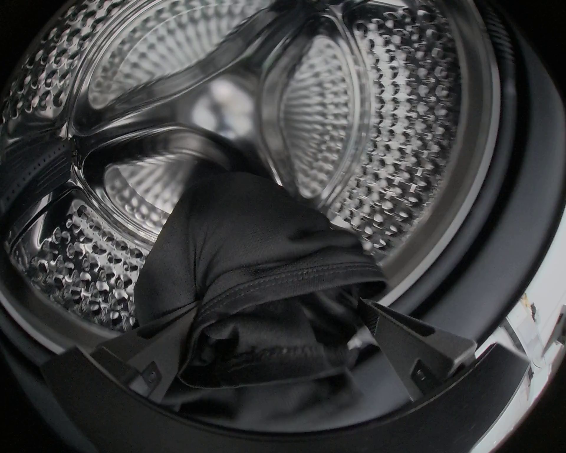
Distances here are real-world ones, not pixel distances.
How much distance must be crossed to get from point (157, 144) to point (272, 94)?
0.162 meters

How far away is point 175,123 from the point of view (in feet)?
0.471

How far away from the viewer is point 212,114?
15.3 cm

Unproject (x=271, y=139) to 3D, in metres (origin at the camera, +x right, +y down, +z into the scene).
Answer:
(-0.015, -0.120, 0.195)

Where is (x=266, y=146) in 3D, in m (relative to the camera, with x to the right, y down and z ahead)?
(-0.023, -0.112, 0.198)

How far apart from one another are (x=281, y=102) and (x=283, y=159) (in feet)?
0.265

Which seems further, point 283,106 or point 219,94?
point 283,106

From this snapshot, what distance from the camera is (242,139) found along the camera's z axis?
0.183 meters

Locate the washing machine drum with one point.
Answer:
(383,147)

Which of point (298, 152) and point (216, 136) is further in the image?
point (298, 152)

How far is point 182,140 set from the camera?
16.3 cm

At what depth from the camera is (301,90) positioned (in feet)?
0.540

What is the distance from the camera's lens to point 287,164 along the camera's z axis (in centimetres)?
23.0

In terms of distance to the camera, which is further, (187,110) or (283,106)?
(283,106)

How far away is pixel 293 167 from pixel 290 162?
0.034 feet

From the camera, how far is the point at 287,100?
0.168 metres

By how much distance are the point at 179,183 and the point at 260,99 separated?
15.9cm

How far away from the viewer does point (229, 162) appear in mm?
198
